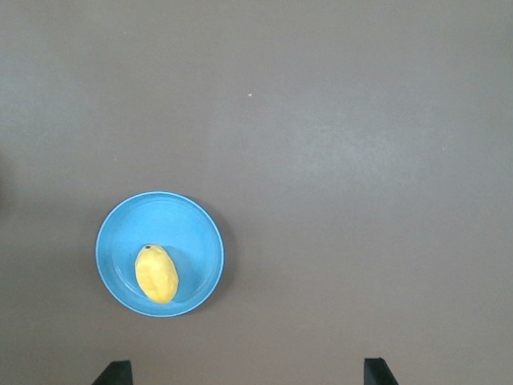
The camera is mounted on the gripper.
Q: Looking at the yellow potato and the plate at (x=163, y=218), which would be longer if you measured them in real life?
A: The plate
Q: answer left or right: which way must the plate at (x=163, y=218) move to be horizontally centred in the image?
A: Right
